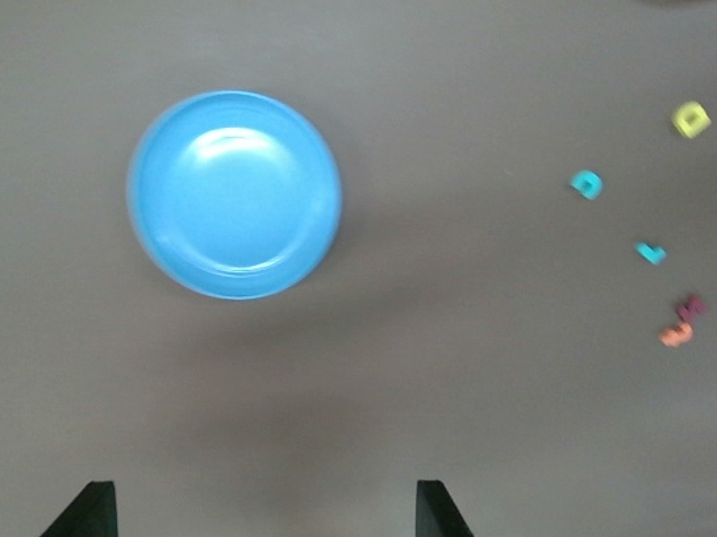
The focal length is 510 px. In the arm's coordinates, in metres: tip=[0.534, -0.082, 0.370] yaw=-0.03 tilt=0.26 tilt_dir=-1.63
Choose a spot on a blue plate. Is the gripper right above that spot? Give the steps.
Blue plate: pixel (236, 198)
Spot straight below the gripper: (291, 234)
Gap right in the picture ~ -0.054 m
Gap up in the picture ~ 0.037 m
Picture right, in the arm's axes = (cos(yaw), sin(yaw)) = (cos(-0.03), sin(-0.03)) = (1.000, -0.030)
Picture up, in the arm's axes = (-sin(yaw), cos(yaw)) = (0.030, 1.000)
Move = gap right * picture right + gap up * picture up = -0.054 * (1.000, -0.030) + 0.037 * (0.030, 1.000) = (-0.053, 0.039) m
New position = tip + move = (0.534, -0.082) + (-0.053, 0.039) = (0.481, -0.043) m
Distance to move = sqrt((-0.053)**2 + 0.039**2) = 0.066 m
Lined up (within 0.02 m)? 0.066 >= 0.02, so no
